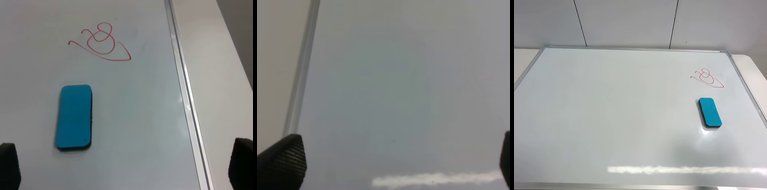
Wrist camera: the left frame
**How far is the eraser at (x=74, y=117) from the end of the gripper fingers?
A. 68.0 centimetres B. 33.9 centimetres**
B. 33.9 centimetres

